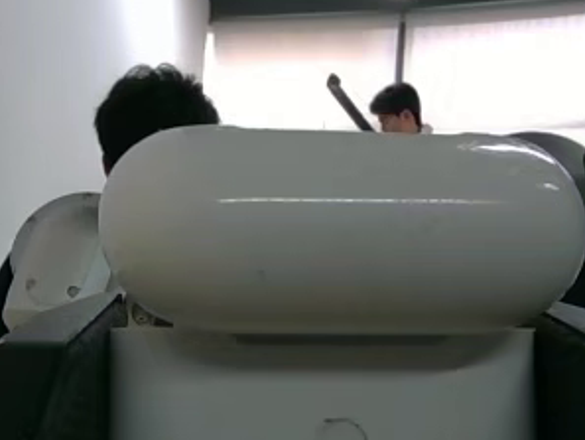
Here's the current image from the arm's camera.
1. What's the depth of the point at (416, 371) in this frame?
~8.6 centimetres.
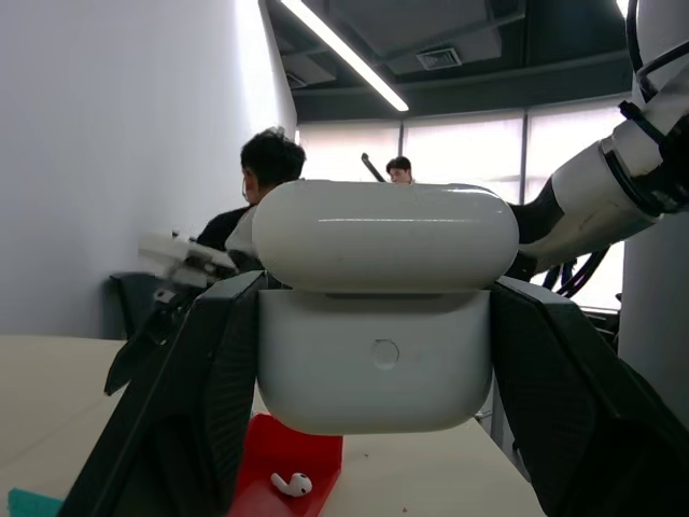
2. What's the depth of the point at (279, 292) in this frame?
~8.8 centimetres.
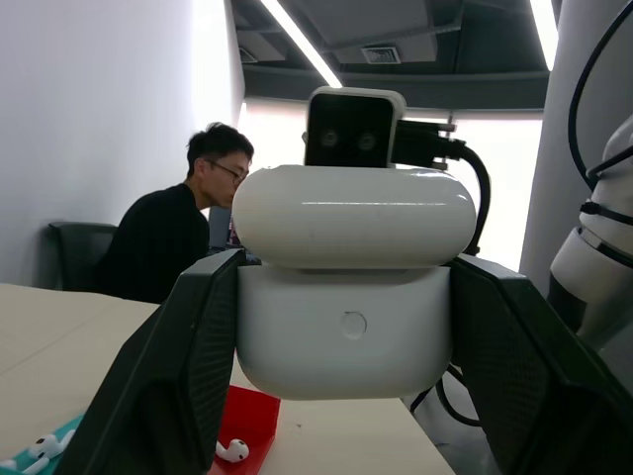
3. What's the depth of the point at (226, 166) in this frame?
~105.7 centimetres.
